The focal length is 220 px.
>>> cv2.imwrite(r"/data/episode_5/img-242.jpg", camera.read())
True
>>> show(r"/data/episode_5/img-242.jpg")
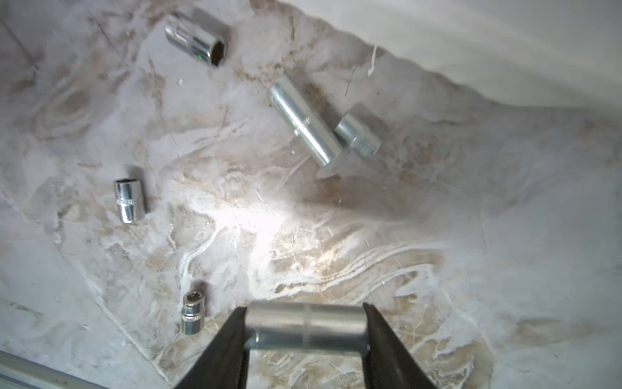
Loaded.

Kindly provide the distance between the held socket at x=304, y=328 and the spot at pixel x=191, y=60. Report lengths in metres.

0.141 metres

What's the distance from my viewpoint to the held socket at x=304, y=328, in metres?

0.078 metres

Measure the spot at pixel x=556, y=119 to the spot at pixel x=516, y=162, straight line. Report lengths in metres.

0.026 metres

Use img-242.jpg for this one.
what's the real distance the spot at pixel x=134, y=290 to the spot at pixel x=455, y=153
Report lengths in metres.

0.243 metres

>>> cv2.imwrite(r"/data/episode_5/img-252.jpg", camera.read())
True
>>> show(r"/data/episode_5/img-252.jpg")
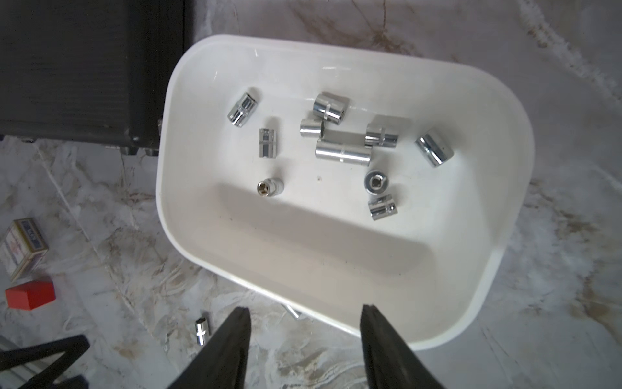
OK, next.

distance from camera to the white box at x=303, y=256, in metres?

0.213 metres

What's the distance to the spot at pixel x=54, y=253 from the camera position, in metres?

0.346 metres

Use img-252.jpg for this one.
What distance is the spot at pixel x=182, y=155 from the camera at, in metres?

0.194 metres

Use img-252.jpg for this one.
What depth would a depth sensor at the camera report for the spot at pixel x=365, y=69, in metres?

0.141 metres

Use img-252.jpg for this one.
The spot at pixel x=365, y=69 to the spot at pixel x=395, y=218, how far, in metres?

0.116 metres

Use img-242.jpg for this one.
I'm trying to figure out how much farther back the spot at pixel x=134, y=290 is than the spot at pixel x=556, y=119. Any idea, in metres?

0.056 metres

